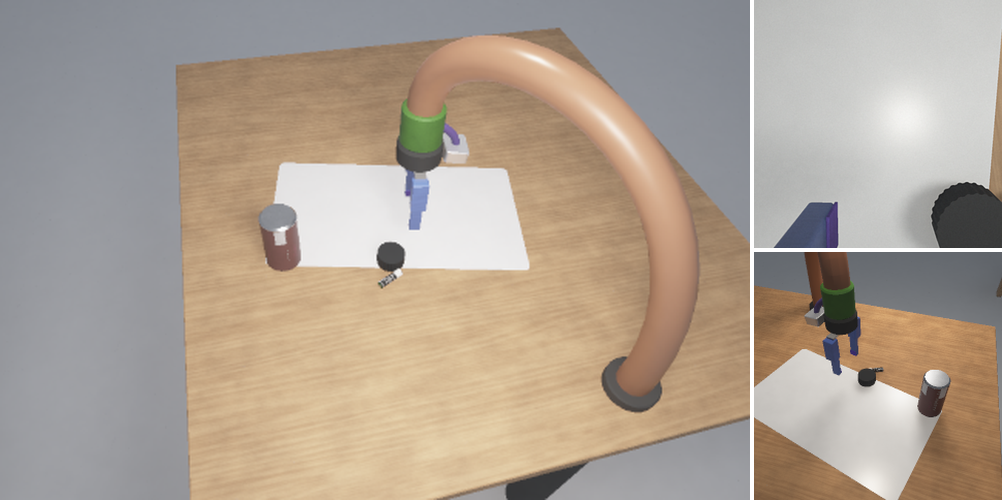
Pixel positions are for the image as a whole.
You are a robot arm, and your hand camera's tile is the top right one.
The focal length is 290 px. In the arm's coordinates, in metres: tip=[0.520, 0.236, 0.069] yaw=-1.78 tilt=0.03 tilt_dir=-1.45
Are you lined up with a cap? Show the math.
Cap: pixel (968, 217)
Where the gripper would land: (908, 169)
Offset right in the image ≈ 0.040 m
Offset up in the image ≈ -0.026 m
Image right, in the arm's axes = (cos(yaw), sin(yaw)) = (cos(-1.78), sin(-1.78)) = (-0.208, -0.978)
Image up, in the arm's axes = (-sin(yaw), cos(yaw)) = (0.978, -0.208)
Move = offset right * image right + offset up * image up = 0.040 * (-0.208, -0.978) + (-0.026) * (0.978, -0.208) = (-0.034, -0.034) m
Target = tip + move = (0.520, 0.236) + (-0.034, -0.034) = (0.486, 0.202) m
Distance to move = sqrt((-0.034)^2 + (-0.034)^2) = 0.048 m
Lined up (within 0.02 m)? 0.048 >= 0.02, so no
